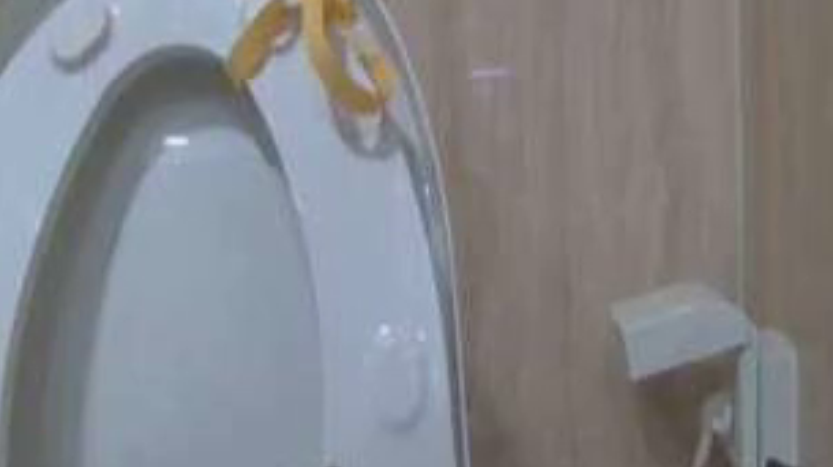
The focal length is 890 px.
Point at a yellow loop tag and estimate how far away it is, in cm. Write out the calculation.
Pixel: (318, 12)
Opposite edges: (262, 8), (368, 114)
Apparent size = √((368 − 262)² + (114 − 8)²) = 150 px
Real size ≈ 9.7 cm
Distance from the camera = focal length × real size ÷ apparent size = 890 × 9.7 ÷ 150 = 57.6 cm
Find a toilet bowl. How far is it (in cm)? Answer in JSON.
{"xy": [162, 285], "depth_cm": 62.5}
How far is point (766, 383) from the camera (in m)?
0.800
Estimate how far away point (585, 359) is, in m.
0.935
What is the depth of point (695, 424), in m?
0.940
